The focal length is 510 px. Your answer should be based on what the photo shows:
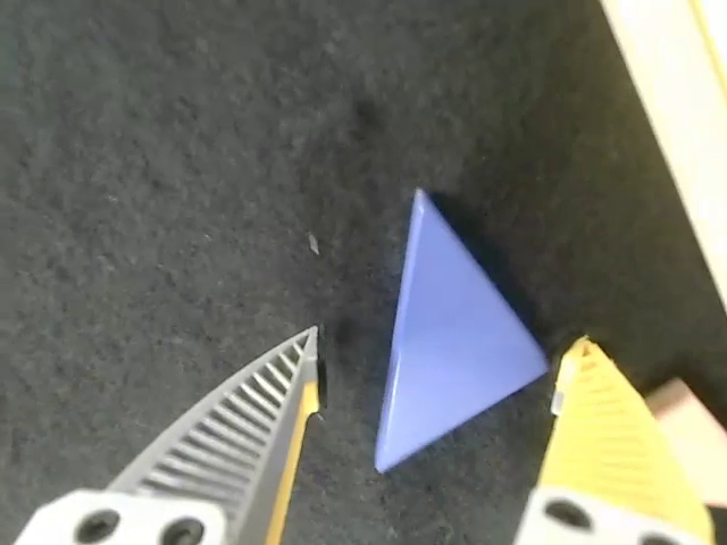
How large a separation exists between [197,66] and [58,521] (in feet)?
0.324

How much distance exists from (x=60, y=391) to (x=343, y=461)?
0.300 ft

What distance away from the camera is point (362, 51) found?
11.4 cm

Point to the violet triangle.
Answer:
[456,342]

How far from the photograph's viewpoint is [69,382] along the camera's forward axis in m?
0.158

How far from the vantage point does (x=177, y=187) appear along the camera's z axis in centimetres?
13.3

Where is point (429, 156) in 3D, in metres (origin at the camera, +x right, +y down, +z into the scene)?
(0.015, -0.027, 0.117)

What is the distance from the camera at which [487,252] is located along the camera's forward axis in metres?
0.120

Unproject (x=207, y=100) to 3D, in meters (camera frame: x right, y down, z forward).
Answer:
(-0.038, -0.042, 0.124)

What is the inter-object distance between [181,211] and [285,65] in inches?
1.82

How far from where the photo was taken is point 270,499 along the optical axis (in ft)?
0.283

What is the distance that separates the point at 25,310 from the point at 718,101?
18.5 centimetres

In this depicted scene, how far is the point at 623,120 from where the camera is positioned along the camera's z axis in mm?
107

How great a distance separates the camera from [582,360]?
11.5cm

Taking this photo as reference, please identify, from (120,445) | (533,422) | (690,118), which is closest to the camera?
(690,118)

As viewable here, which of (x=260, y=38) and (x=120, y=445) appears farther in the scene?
(x=120, y=445)

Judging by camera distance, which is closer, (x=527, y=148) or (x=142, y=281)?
(x=527, y=148)

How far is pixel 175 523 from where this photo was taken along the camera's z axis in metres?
0.071
